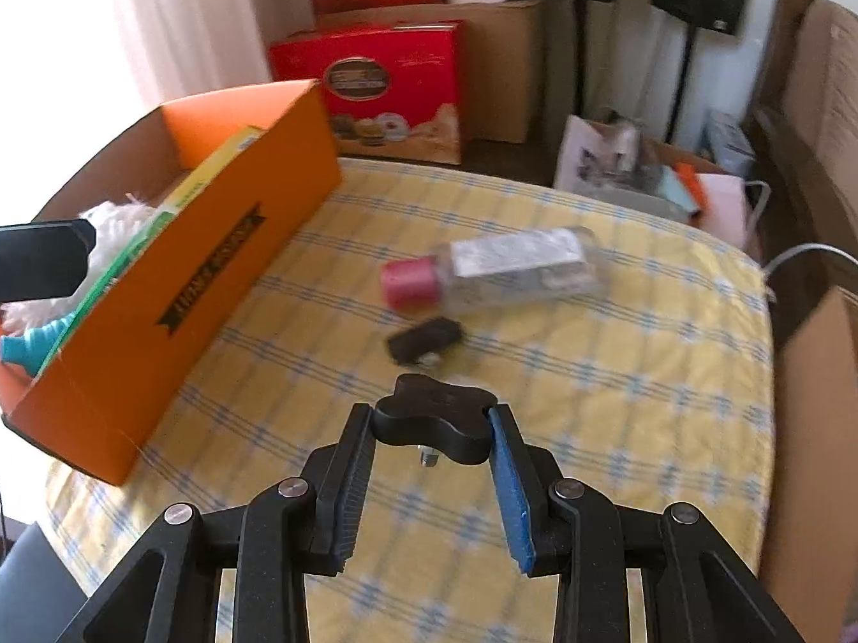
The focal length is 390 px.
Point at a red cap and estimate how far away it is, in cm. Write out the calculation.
Position in the image: (409, 283)
Edges: (382, 288), (438, 280)
Size in the image = √((438 − 382)² + (288 − 280)²) = 57 px
True size ≈ 3.1 cm
Distance from the camera = focal length × true size ÷ size in the image = 390 × 3.1 ÷ 57 = 21.2 cm
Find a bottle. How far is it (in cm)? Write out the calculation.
Position in the image: (526, 266)
Edges: (382, 288), (601, 254)
Size in the image = √((601 − 382)² + (288 − 254)²) = 222 px
True size ≈ 12.4 cm
Distance from the camera = focal length × true size ÷ size in the image = 390 × 12.4 ÷ 222 = 21.8 cm
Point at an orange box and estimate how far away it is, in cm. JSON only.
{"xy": [104, 393], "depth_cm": 14.7}
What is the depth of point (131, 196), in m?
0.328
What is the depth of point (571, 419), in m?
0.181
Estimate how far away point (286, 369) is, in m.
0.212
